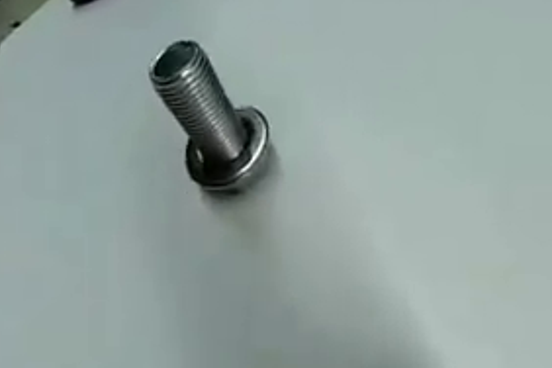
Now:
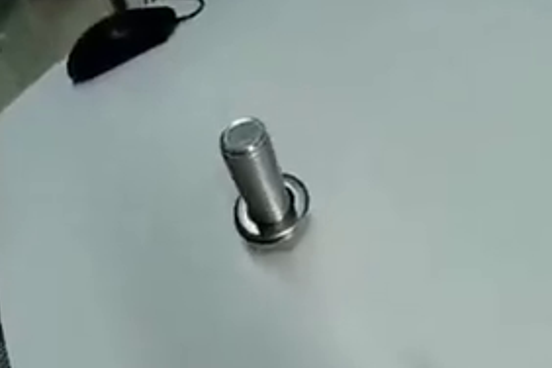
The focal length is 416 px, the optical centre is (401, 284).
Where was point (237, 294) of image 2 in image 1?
[184, 243]
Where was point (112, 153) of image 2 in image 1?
[93, 79]
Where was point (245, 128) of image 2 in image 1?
[178, 49]
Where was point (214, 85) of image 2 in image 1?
[207, 7]
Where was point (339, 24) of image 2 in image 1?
out of view
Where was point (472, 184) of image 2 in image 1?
[480, 137]
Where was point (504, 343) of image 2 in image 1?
[485, 341]
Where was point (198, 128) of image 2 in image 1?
hidden
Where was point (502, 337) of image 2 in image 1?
[484, 334]
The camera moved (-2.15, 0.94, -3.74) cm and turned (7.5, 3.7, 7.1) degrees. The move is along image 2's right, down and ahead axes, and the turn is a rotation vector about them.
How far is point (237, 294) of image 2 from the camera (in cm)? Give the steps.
Match in image 1: (184, 243)
Lens distortion: too large to triangulate
Depth: about 18.3 cm
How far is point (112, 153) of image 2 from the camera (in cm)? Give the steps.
Match in image 1: (93, 79)
Lens distortion: too large to triangulate
Depth: about 21.7 cm
